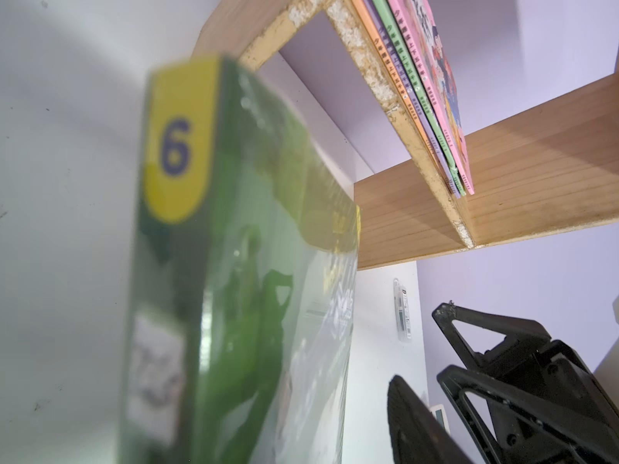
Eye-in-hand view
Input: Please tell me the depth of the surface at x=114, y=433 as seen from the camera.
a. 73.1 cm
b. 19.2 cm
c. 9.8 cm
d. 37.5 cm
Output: b. 19.2 cm
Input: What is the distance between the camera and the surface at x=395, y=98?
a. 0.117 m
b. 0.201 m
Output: b. 0.201 m
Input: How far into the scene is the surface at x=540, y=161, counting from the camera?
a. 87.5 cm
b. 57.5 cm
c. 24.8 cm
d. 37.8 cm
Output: d. 37.8 cm
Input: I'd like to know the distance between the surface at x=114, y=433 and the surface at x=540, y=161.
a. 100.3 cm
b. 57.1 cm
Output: b. 57.1 cm
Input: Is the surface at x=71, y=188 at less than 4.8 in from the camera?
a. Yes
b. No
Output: b. No
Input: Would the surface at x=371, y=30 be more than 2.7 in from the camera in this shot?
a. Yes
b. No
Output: a. Yes
